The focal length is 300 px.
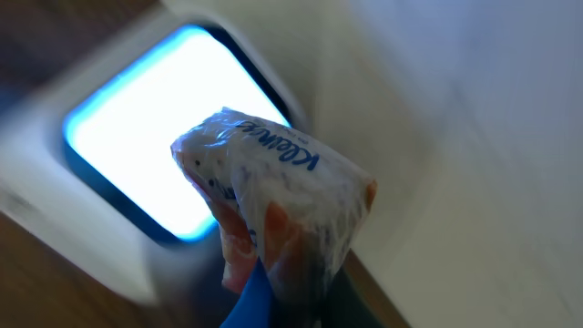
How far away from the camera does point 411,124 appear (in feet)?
0.556

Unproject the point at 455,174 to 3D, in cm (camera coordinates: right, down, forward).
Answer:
(9.9, 0.7, 17.6)

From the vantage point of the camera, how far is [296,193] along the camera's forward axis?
0.065 metres

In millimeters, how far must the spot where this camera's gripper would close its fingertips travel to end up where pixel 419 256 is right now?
179

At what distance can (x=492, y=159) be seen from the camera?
0.518 ft

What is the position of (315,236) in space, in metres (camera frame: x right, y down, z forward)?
(0.006, 0.015, 0.061)

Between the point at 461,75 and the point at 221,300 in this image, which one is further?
the point at 221,300

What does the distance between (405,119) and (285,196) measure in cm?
12.9

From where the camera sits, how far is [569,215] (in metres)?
0.156

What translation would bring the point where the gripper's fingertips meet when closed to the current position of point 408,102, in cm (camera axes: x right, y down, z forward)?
(6.6, -6.8, 6.7)

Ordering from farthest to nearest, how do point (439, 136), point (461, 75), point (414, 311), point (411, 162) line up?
point (414, 311) → point (411, 162) → point (439, 136) → point (461, 75)

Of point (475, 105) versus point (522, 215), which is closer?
point (475, 105)

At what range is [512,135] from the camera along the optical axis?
14.4 cm

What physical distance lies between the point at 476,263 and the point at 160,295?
21.7 cm

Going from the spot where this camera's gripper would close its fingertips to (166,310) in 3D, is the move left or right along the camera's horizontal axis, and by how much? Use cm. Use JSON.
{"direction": "left", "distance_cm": 7.5}

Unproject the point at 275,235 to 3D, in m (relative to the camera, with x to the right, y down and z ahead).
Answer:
(-0.003, 0.016, 0.064)

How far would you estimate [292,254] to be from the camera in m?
0.062

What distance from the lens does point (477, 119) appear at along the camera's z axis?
14.8 cm

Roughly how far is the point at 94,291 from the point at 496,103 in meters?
0.228

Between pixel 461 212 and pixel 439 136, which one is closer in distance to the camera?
pixel 439 136

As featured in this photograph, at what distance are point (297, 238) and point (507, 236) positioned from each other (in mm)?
187

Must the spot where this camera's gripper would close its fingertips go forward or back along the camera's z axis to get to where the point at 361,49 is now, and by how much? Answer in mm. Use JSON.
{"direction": "forward", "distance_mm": 62}

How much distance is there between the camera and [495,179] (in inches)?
6.47

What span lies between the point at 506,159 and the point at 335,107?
0.318 ft

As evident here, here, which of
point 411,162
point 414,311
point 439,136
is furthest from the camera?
point 414,311

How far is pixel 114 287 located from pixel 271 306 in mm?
144

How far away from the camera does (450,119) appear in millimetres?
156
